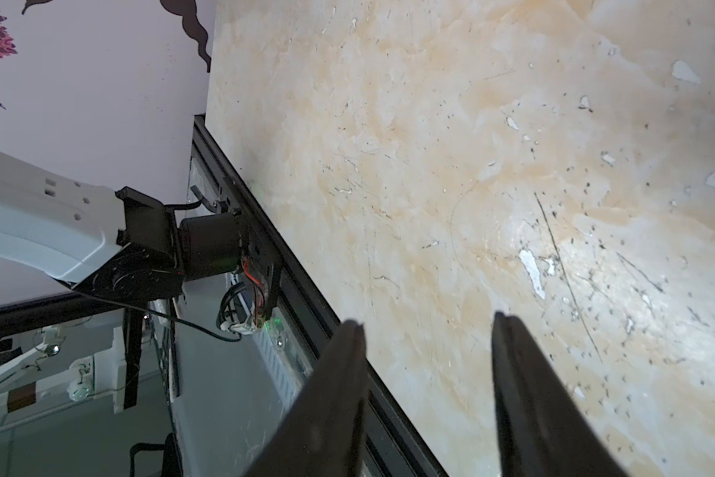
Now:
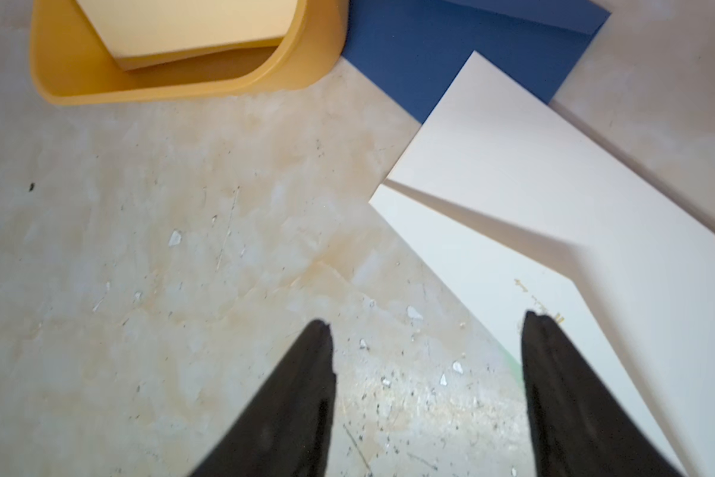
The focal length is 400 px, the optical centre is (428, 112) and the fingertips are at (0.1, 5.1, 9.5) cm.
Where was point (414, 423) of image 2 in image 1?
[637, 222]
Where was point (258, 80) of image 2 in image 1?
out of view
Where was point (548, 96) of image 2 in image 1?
out of view
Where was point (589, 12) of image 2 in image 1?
out of view
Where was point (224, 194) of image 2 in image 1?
out of view
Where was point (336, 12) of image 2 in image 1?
out of view
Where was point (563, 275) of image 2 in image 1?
out of view
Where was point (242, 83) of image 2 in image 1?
out of view
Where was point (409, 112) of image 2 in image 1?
out of view
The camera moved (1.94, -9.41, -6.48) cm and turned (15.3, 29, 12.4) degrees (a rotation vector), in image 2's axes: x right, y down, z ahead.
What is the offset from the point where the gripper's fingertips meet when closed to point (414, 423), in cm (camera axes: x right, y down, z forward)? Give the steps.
Match in image 1: (637, 222)
Lens distortion: small, but non-square pixels can throw off triangulation
Depth ≈ 23.2 cm
Right of the camera ≈ -0.8 cm
Down from the camera ≈ 16.9 cm
Offset = (right, down, depth) - fingertips = (-0.8, 16.9, 23.2) - (0.1, 5.1, 9.5) = (-0.9, 11.8, 13.7) cm
Would closing now pinch that exact spot? no
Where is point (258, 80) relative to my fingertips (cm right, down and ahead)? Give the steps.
Match in image 1: out of view, so can't triangulate
Depth ≈ 21.8 cm
Right of the camera = (x - centre x) · depth / focal length = (258 - 428) · 21.8 / 400 = -9.3 cm
Down from the camera = (y - centre y) · depth / focal length = (80 - 112) · 21.8 / 400 = -1.7 cm
Offset = (right, down, depth) - fingertips = (-9.3, -1.7, 21.8) - (0.1, 5.1, 9.5) = (-9.4, -6.8, 12.3) cm
Would closing now pinch that exact spot? no
